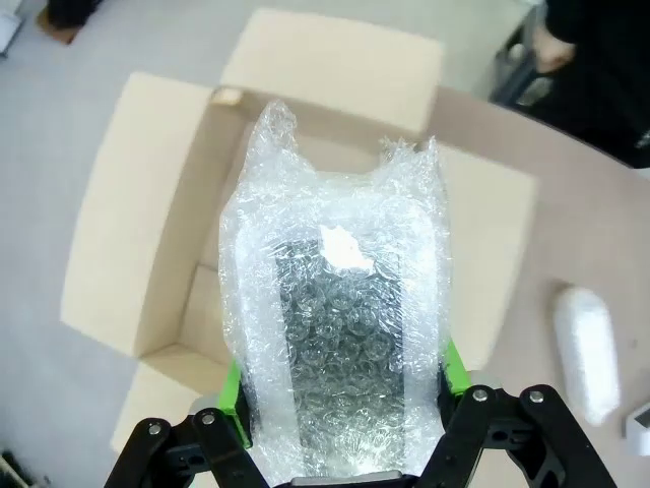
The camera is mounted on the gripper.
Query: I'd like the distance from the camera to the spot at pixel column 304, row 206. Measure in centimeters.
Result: 11.1
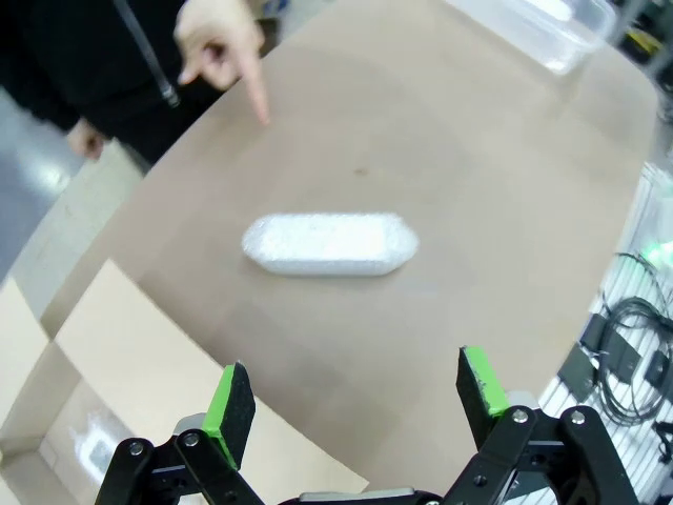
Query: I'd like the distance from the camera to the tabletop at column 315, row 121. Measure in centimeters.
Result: 50.0
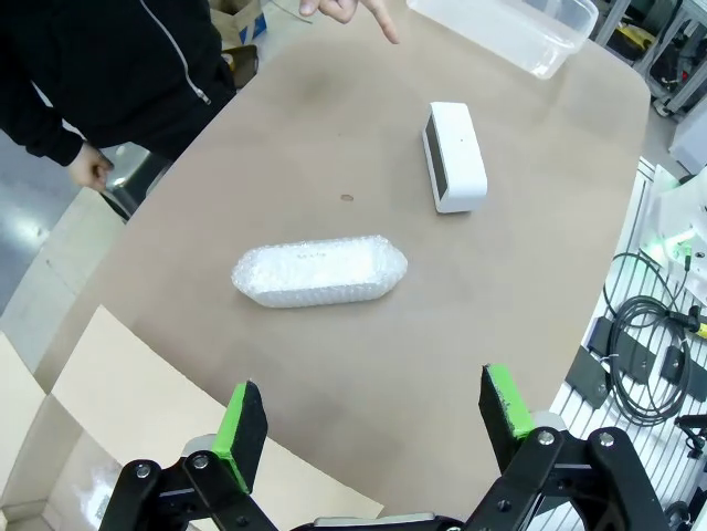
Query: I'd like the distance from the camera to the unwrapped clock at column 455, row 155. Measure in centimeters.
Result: 44.2
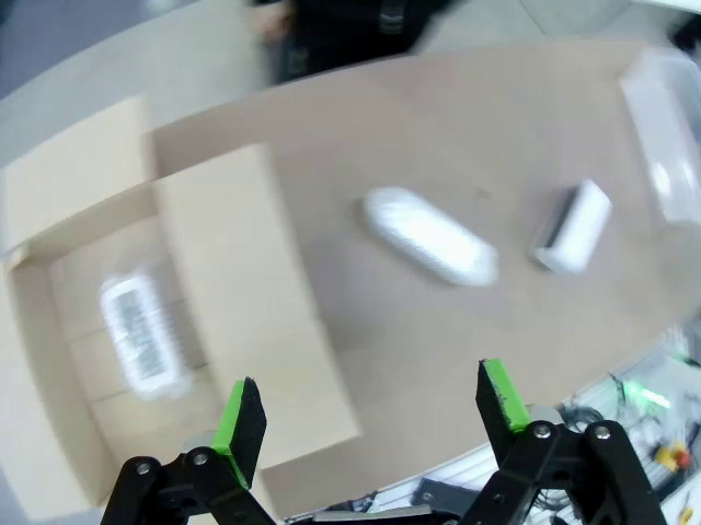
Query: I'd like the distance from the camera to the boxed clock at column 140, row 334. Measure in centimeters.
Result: 43.9
